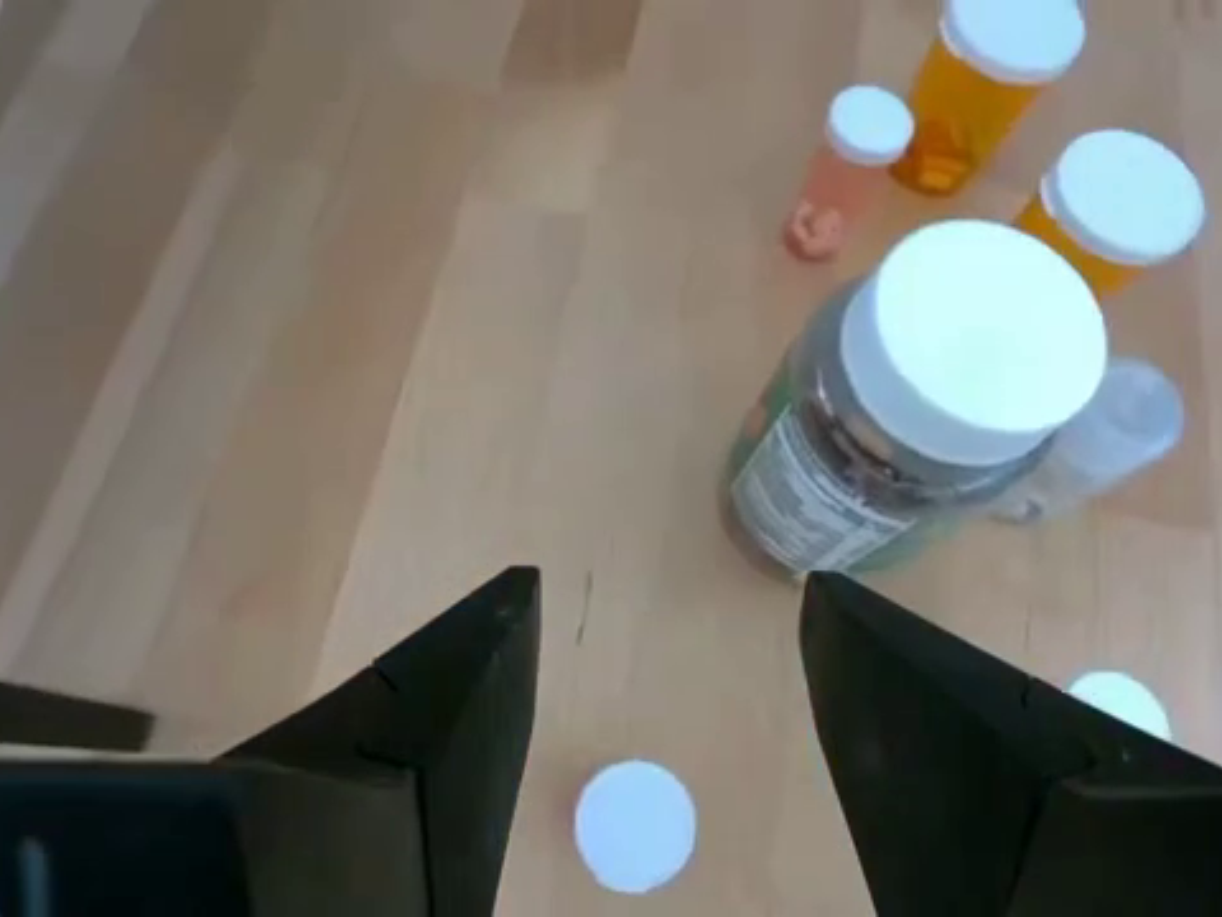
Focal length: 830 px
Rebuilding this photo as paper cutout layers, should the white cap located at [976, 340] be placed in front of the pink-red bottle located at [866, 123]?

yes

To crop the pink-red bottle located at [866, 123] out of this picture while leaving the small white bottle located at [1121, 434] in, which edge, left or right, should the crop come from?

left

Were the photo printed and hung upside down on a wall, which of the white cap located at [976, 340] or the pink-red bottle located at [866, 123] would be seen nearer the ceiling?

the white cap

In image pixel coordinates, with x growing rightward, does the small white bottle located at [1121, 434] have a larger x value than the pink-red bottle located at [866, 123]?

yes

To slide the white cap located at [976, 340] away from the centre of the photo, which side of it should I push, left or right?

left

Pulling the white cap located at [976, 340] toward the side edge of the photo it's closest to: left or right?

right

